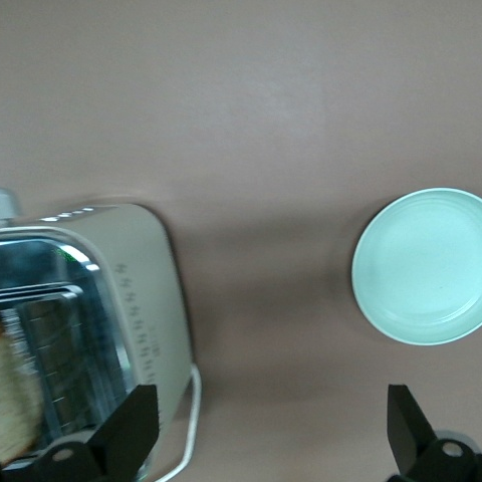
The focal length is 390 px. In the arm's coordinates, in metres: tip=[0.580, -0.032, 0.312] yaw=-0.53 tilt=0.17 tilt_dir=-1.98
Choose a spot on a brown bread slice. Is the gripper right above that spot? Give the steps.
Brown bread slice: at (1, 397)
Spot straight below the gripper: (284, 229)
Gap right in the picture ≈ -0.227 m
Gap up in the picture ≈ -0.088 m
Picture right, in the arm's axes = (cos(yaw), sin(yaw)) = (cos(-0.53), sin(-0.53)) = (0.863, -0.506)
Picture up, in the arm's axes = (-sin(yaw), cos(yaw)) = (0.506, 0.863)
Move = gap right × picture right + gap up × picture up = -0.227 × (0.863, -0.506) + (-0.088) × (0.506, 0.863) = (-0.240, 0.039) m
Goal = tip + move = (0.580, -0.032) + (-0.240, 0.039) = (0.340, 0.007) m
Distance to move = √((-0.240)² + 0.039²) = 0.243 m
Lined up (within 0.02 m)? 0.243 ≥ 0.02, so no
